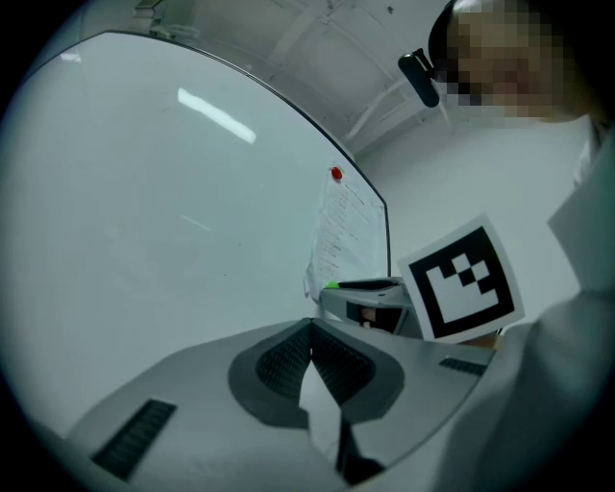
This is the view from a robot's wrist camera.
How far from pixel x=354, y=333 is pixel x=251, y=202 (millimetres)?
162 mm.
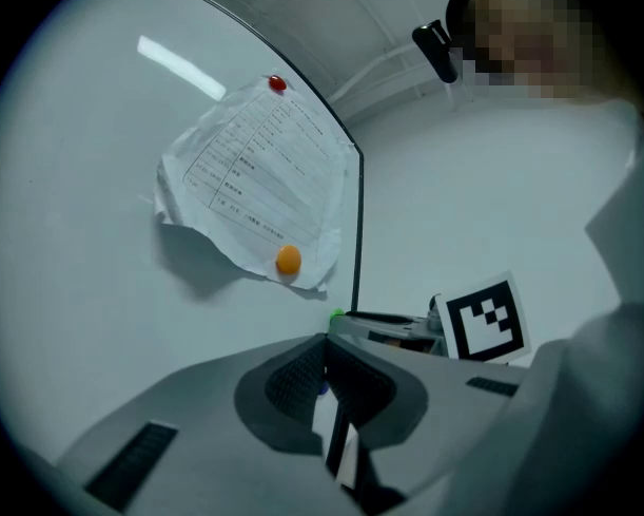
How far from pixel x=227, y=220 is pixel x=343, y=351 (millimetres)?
124 mm.
